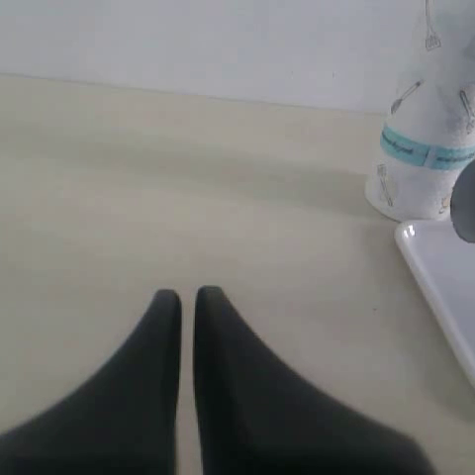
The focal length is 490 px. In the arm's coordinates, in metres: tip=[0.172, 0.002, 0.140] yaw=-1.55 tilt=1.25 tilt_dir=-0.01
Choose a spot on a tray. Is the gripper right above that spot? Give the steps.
Tray: at (457, 298)
Spot straight below the gripper: below the image
Offset right in the image ≈ 0.207 m
Offset up in the image ≈ 0.165 m
Image right, in the arm's axes = (cos(yaw), sin(yaw)) = (cos(-1.55), sin(-1.55)) = (0.021, -1.000)
Image up, in the arm's axes = (-sin(yaw), cos(yaw)) = (1.000, 0.021)
Move = offset right × image right + offset up × image up = 0.207 × (0.021, -1.000) + 0.165 × (1.000, 0.021) = (0.169, -0.204) m
Target = tip + move = (0.172, 0.002) + (0.169, -0.204) = (0.341, -0.202) m
Length of the move = √(0.169² + (-0.204)²) = 0.265 m
Lined up (within 0.02 m)? 0.265 ≥ 0.02, so no
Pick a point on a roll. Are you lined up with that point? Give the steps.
Roll: at (447, 119)
Spot straight below the gripper: below the image
Offset right in the image ≈ 0.212 m
Offset up in the image ≈ 0.279 m
Image right, in the arm's axes = (cos(yaw), sin(yaw)) = (cos(-1.55), sin(-1.55)) = (0.021, -1.000)
Image up, in the arm's axes = (-sin(yaw), cos(yaw)) = (1.000, 0.021)
Move = offset right × image right + offset up × image up = 0.212 × (0.021, -1.000) + 0.279 × (1.000, 0.021) = (0.283, -0.206) m
Target = tip + move = (0.172, 0.002) + (0.283, -0.206) = (0.455, -0.204) m
Length of the move = √(0.283² + (-0.206)²) = 0.350 m
Lined up (within 0.02 m)? 0.350 ≥ 0.02, so no
